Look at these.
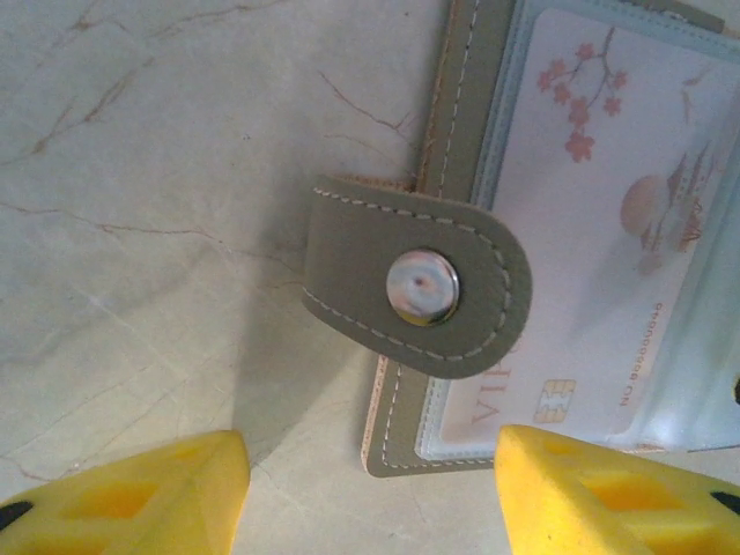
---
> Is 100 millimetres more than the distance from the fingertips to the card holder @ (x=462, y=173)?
Yes.
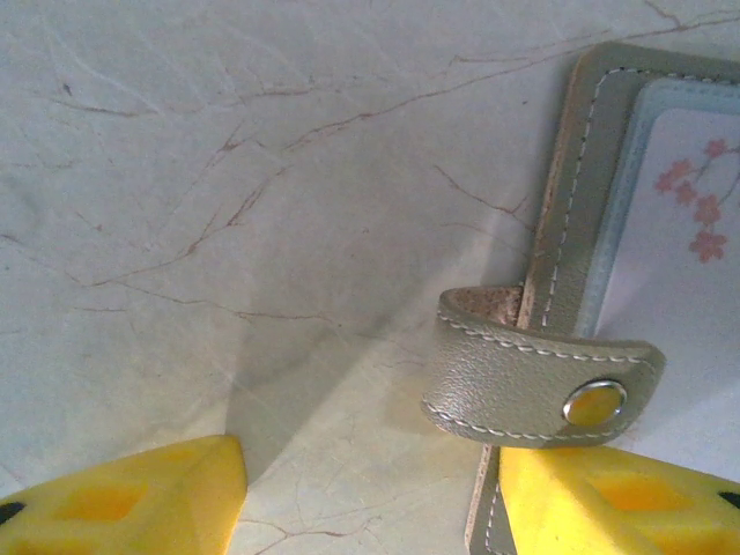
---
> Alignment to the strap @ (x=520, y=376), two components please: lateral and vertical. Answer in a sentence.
Jog 22 millimetres right and 30 millimetres up.
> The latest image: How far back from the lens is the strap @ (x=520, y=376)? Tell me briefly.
67 millimetres, roughly.
